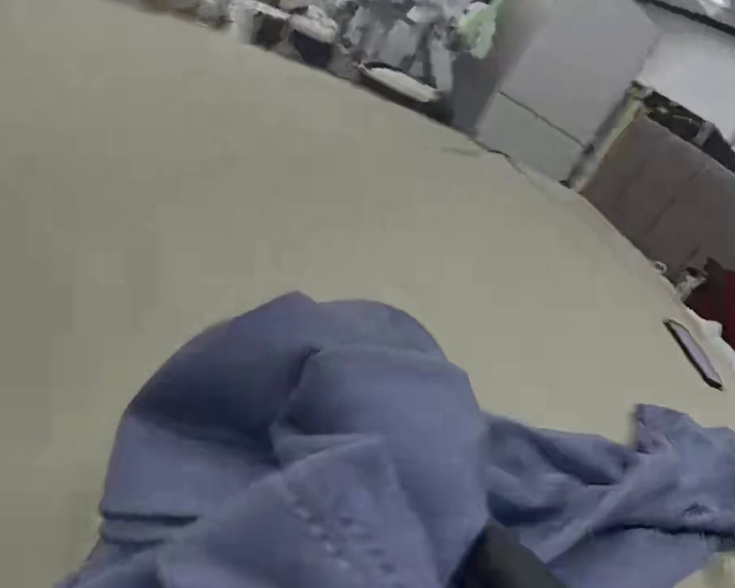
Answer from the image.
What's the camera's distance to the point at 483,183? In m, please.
approximately 0.835m

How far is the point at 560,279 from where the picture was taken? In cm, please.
approximately 61.5cm

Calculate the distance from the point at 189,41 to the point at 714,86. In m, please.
approximately 7.406m

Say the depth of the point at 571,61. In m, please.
approximately 2.903m

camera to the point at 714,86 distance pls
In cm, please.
approximately 507.0cm

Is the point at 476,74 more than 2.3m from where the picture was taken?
yes

